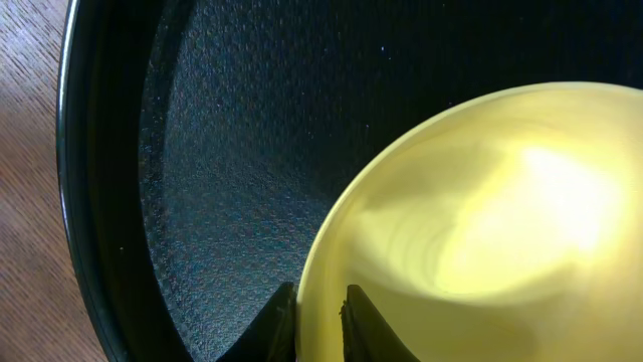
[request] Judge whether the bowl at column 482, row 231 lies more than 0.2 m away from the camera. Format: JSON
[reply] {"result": false}
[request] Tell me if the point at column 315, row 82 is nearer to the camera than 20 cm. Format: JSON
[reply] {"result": true}
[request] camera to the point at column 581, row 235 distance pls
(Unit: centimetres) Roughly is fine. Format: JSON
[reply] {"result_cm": 11}
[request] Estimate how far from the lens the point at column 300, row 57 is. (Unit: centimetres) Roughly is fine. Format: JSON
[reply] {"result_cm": 12}
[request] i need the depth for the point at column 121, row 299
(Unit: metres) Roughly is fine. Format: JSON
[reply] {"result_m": 0.12}
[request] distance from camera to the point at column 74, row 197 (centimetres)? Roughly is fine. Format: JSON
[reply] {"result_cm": 11}
